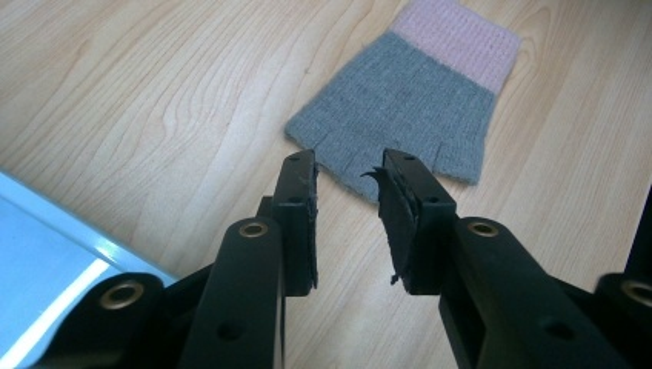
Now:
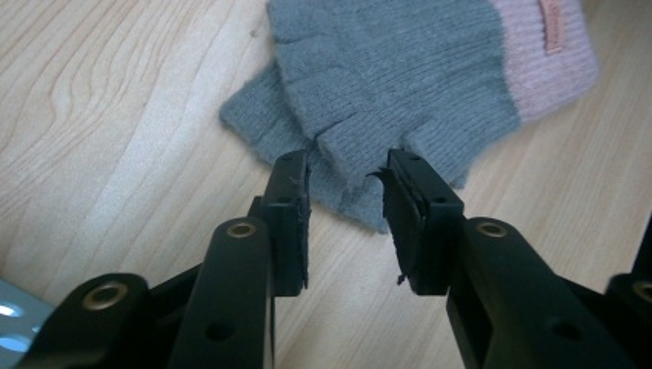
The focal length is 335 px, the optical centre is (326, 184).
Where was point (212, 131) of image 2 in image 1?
[278, 142]
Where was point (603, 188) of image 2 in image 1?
[598, 187]
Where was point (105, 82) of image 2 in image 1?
[200, 108]
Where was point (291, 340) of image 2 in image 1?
[342, 303]
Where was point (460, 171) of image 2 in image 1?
[472, 171]
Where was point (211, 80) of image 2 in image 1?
[276, 105]
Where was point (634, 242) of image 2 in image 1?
[629, 232]
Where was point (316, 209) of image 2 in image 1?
[358, 202]
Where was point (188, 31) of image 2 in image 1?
[258, 70]
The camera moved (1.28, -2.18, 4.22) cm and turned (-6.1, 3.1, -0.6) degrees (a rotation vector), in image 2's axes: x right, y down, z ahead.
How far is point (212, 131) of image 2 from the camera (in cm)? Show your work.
Same point in image 1: (278, 142)
Lens distortion: small
Corrected for the turn = (278, 142) rotated by (6.1, -3.1, 0.6) degrees = (259, 104)
Parallax in x = 259 - 212 = 47 px
Pixels from centre = 259 - 326 = -67 px
Depth = (focal length · move right - pixels from centre · move ahead) / parallax = (335 · 1.28 - (-67) · 4.22) / 47 = (428.8 - (-282.74)) / 47 = 711.54 / 47 = 15.1 cm
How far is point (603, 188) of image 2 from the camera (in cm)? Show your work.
Same point in image 1: (598, 187)
Lens distortion: small
Corrected for the turn = (598, 187) rotated by (6.1, -3.1, 0.6) degrees = (570, 154)
Parallax in y = 154 - 188 = -34 px
Pixels from centre = 154 - 184 = -30 px
Depth = (focal length · move down - pixels from centre · move ahead) / parallax = (335 · (-2.18) - (-30) · 4.22) / (-34) = (-730.3 - (-126.6)) / (-34) = -603.7 / (-34) = 17.8 cm
